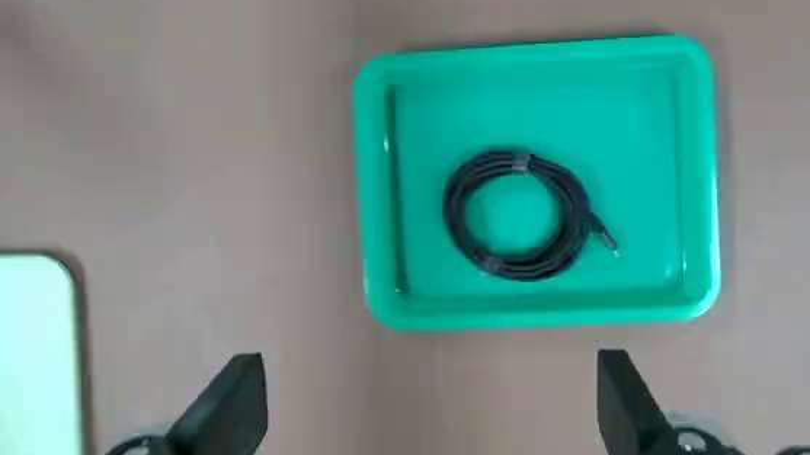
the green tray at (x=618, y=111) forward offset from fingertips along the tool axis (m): 0.401
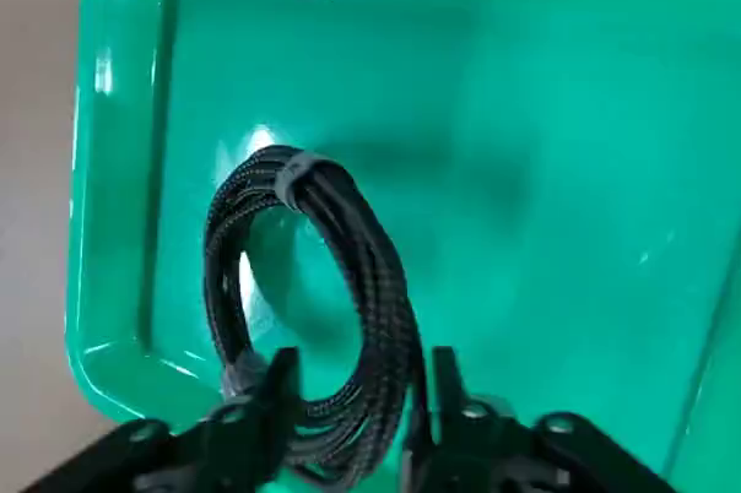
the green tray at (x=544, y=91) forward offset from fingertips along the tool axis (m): 0.041
